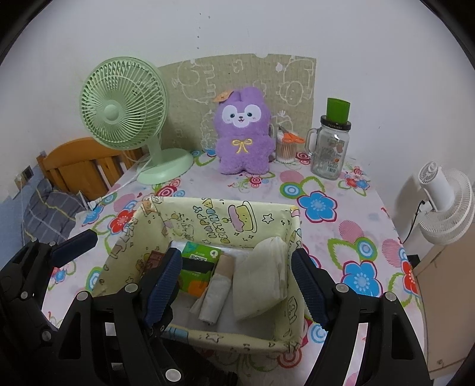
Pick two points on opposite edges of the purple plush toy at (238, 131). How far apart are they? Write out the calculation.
Physical size ≈ 12.3 cm
Edges: (216, 133), (269, 129)
Size in the image = √((269 - 216)² + (133 - 129)²) = 53 px
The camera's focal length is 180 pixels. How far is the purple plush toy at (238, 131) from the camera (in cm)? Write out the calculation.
Depth = focal length × physical size / size in the image = 180 × 12.3 / 53 = 41.8 cm
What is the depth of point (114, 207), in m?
0.371
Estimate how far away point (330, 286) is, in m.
0.074
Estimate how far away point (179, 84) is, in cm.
41.7
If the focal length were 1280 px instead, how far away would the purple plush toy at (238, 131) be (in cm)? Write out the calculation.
Depth = focal length × physical size / size in the image = 1280 × 12.3 / 53 = 297.1 cm
